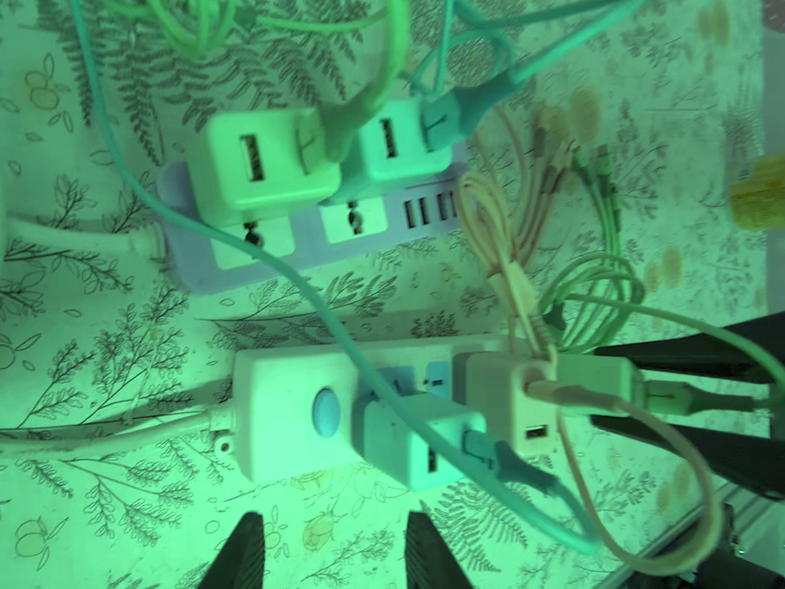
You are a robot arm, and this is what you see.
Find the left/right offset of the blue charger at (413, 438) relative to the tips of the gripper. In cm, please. 3.0 right
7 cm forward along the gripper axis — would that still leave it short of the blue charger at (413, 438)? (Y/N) N
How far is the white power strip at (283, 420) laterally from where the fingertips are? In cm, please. 2.1 left
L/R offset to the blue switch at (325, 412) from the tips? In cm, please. 0.3 left
